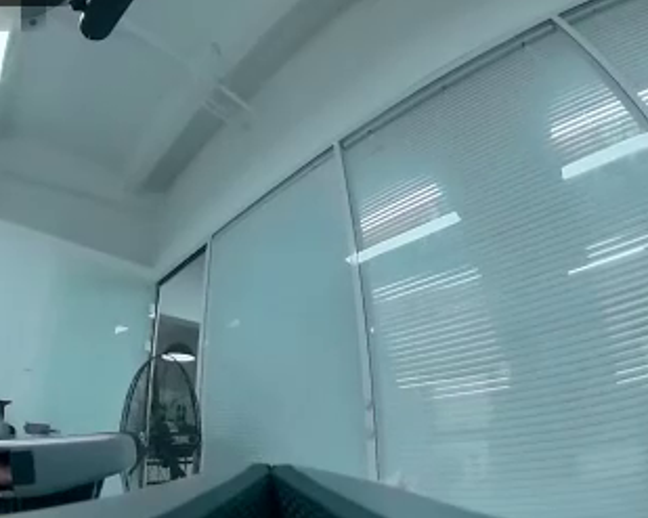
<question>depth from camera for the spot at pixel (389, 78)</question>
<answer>roughly 1422 mm</answer>
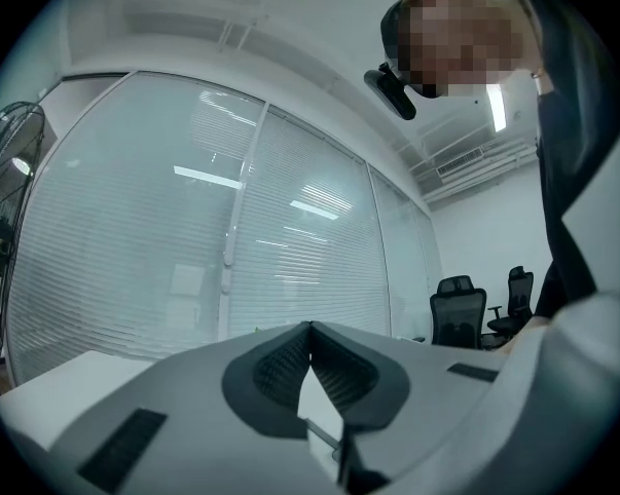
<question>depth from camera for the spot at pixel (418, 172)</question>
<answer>roughly 2534 mm</answer>
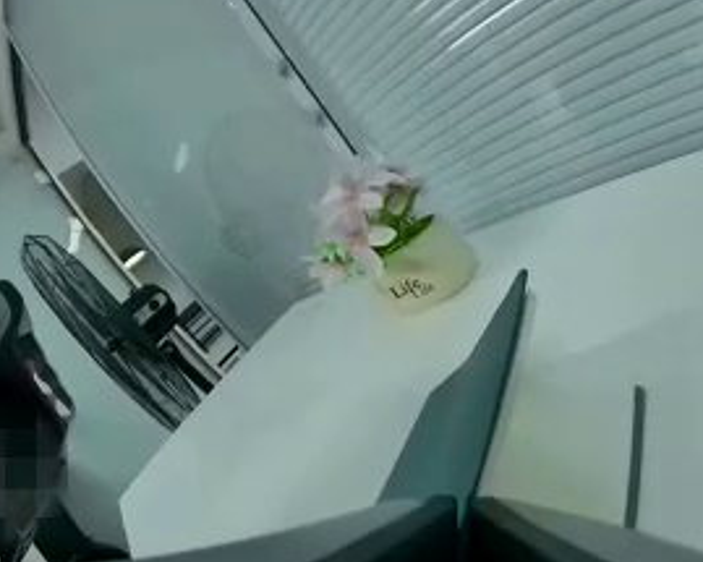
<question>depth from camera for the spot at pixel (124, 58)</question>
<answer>roughly 860 mm</answer>
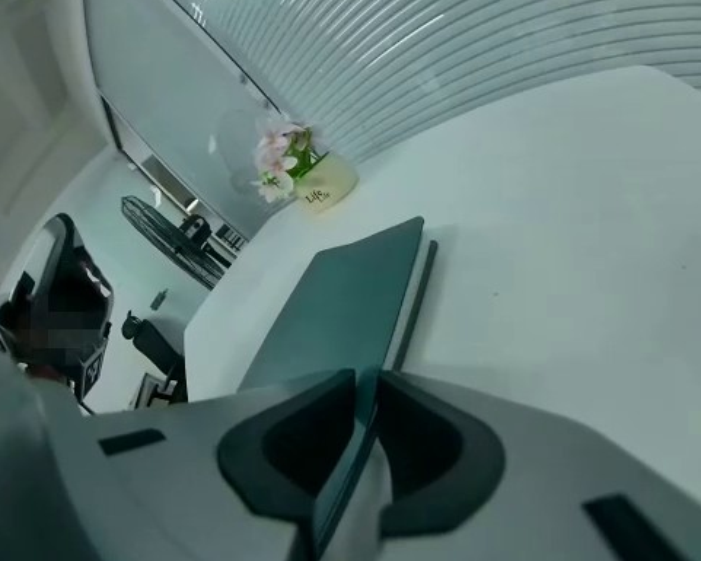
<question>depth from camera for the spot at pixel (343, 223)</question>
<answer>roughly 317 mm</answer>
